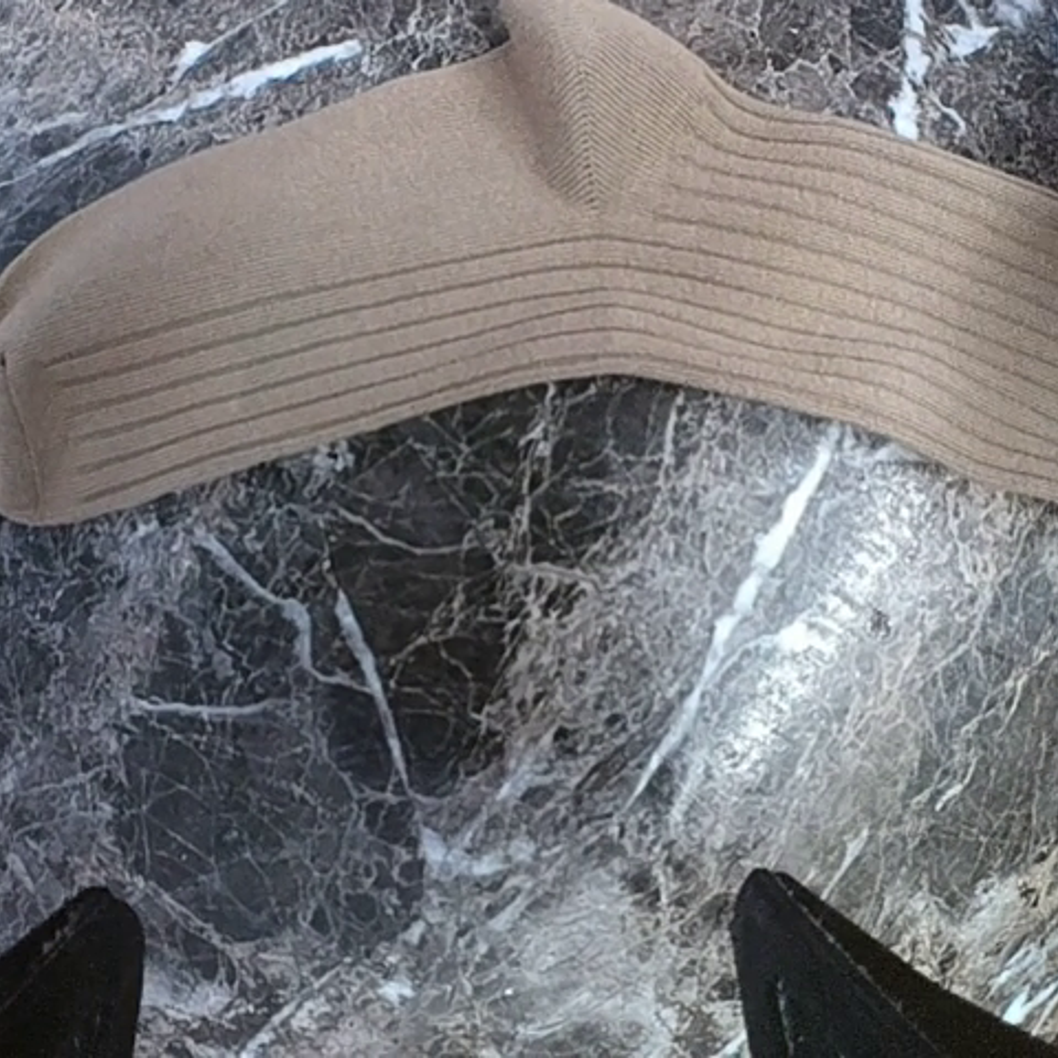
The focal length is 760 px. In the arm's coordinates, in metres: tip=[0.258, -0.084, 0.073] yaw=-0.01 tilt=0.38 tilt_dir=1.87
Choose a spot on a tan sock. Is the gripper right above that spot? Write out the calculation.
Tan sock: pixel (556, 208)
Where the gripper would land: (473, 769)
Error right in the picture ≈ 0.019 m
Error up in the picture ≈ 0.114 m
Picture right, in the arm's axes = (cos(yaw), sin(yaw)) = (cos(-0.01), sin(-0.01)) = (1.000, -0.010)
Picture up, in the arm's axes = (-sin(yaw), cos(yaw)) = (0.010, 1.000)
Move = error right × picture right + error up × picture up = 0.019 × (1.000, -0.010) + 0.114 × (0.010, 1.000) = (0.020, 0.114) m
Goal = tip + move = (0.258, -0.084) + (0.020, 0.114) = (0.278, 0.030) m
Distance to move = √(0.020² + 0.114²) = 0.116 m
Lined up (within 0.02 m)? 0.116 ≥ 0.02, so no
